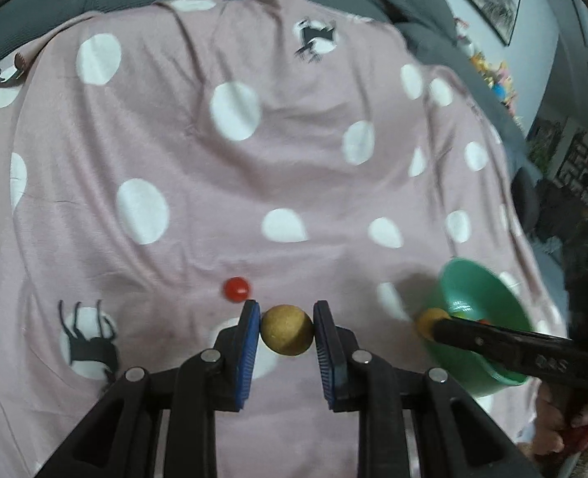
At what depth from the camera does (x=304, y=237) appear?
370mm

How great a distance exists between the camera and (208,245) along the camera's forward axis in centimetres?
27.6

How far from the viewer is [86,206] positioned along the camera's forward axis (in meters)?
0.195

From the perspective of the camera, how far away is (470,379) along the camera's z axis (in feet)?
0.616

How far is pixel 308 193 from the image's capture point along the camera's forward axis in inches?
14.56

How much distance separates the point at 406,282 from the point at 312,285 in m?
0.159

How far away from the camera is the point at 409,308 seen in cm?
31.5

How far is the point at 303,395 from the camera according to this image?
0.208 meters

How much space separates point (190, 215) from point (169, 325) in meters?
0.125

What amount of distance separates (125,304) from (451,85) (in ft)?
2.575

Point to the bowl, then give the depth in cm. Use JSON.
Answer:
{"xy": [491, 285], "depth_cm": 31.2}

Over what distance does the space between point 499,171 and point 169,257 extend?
2.464 feet

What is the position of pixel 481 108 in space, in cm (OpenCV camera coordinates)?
(66.7, -46.7, 62.7)

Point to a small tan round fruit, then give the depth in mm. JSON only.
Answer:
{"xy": [286, 330], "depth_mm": 107}

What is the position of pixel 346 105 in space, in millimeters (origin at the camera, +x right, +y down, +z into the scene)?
(75, -190, 320)

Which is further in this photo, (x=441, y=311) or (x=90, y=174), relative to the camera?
(x=90, y=174)

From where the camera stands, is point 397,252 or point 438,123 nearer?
point 397,252

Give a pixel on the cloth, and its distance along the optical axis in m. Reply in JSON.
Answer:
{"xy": [247, 161], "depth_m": 0.297}

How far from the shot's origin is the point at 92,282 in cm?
19.0

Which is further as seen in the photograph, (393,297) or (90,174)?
(393,297)
